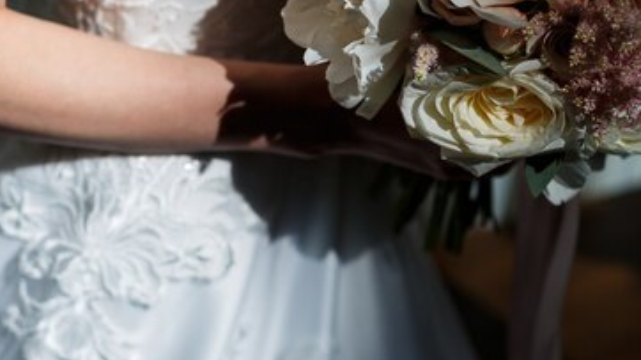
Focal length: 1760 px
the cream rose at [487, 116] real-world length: 8.6 cm
